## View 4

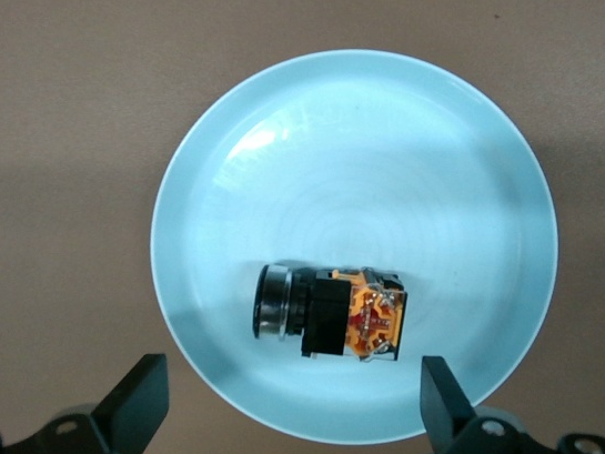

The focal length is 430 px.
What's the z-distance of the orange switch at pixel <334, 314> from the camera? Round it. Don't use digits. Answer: nineteen centimetres
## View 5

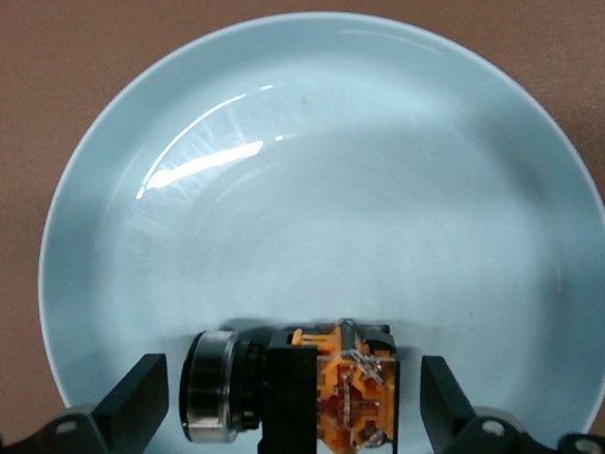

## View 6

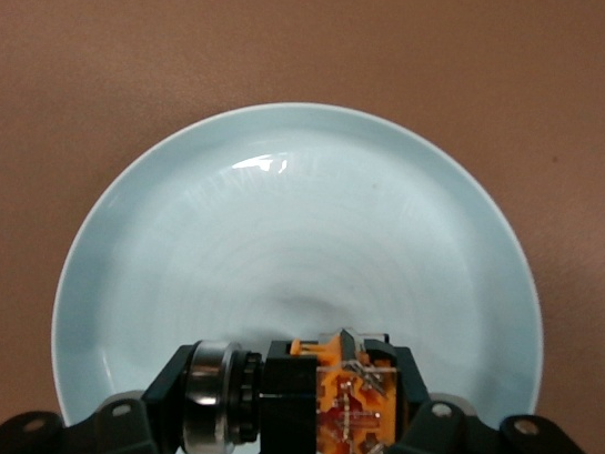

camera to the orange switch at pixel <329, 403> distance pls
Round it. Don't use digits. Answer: thirteen centimetres
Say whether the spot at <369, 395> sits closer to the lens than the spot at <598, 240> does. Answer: yes
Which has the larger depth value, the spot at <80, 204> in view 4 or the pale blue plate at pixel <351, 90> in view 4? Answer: the spot at <80, 204> in view 4
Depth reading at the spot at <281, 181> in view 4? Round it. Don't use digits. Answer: twenty-one centimetres
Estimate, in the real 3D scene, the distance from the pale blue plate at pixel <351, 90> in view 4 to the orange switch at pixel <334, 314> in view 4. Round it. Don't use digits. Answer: ten centimetres
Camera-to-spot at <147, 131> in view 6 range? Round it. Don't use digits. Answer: eighteen centimetres
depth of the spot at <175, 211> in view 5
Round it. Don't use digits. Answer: fifteen centimetres
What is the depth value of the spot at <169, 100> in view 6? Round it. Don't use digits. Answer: eighteen centimetres
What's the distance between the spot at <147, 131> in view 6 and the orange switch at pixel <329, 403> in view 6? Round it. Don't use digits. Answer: thirteen centimetres
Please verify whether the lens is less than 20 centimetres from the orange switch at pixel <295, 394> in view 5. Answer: yes
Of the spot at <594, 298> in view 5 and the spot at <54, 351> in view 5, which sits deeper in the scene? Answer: the spot at <54, 351> in view 5
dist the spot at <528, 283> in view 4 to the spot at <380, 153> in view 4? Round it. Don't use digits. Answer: nine centimetres
